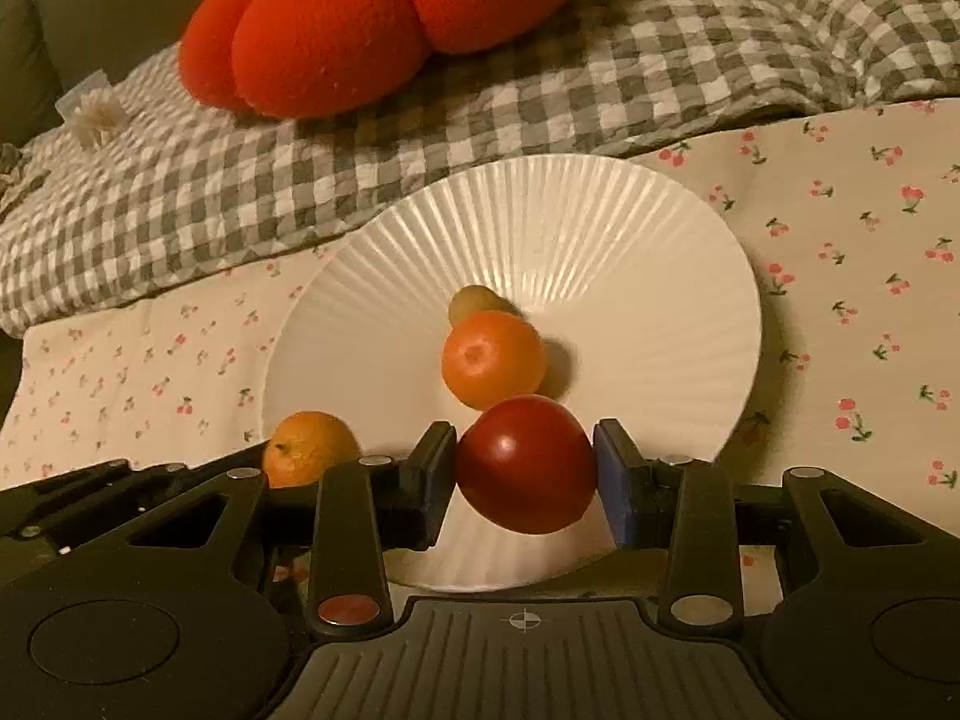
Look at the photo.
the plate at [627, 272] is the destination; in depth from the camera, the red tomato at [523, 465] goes farther
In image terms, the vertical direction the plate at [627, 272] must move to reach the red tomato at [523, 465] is down.
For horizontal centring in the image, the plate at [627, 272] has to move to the left.
